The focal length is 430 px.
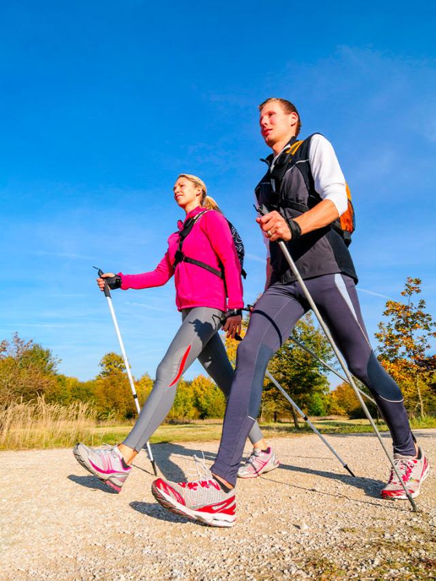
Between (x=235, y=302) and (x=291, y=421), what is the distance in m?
27.3

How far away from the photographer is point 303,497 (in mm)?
2947

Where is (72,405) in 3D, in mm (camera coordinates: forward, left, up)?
(9203, 3105, -2458)

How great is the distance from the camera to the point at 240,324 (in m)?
3.83

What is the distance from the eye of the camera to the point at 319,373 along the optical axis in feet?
69.0

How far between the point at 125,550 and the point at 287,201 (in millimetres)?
2307

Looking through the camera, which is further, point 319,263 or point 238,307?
point 238,307

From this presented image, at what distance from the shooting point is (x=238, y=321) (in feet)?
12.2

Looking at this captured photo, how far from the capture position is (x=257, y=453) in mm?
3906

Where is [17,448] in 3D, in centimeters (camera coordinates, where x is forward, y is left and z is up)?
(653, 304, -239)

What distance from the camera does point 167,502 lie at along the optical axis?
2.26 meters

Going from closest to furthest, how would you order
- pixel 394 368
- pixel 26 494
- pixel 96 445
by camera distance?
pixel 26 494, pixel 96 445, pixel 394 368

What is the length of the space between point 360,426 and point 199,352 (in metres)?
8.13

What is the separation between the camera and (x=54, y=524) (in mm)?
2541

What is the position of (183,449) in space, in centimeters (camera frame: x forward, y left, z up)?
(587, 47, -216)

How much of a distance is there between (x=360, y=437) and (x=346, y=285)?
16.1 feet

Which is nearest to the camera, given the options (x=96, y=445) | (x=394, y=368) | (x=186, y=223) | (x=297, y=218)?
(x=297, y=218)

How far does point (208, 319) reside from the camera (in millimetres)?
3635

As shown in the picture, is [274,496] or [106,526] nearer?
[106,526]

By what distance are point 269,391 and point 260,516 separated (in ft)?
59.9

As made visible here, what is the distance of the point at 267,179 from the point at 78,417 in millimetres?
7040

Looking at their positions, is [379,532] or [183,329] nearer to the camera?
[379,532]

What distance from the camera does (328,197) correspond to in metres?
2.77
